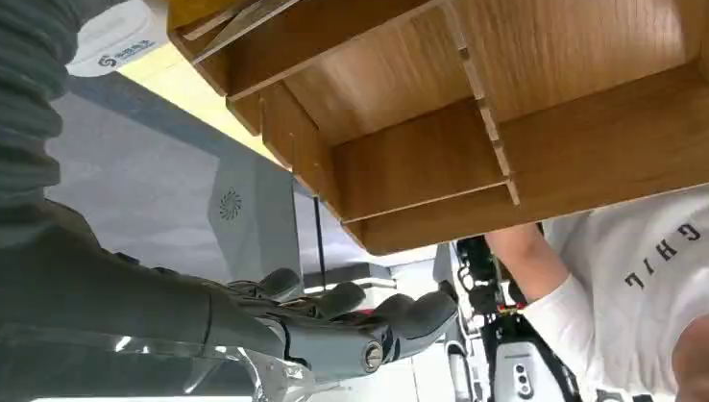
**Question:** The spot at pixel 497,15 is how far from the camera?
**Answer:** 20.1 cm

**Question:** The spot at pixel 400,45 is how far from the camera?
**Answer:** 21.6 cm

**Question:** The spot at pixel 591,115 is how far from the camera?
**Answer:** 23.7 cm

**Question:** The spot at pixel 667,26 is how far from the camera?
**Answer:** 20.9 cm

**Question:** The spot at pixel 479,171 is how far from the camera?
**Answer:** 22.4 cm

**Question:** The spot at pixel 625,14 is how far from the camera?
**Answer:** 20.4 cm

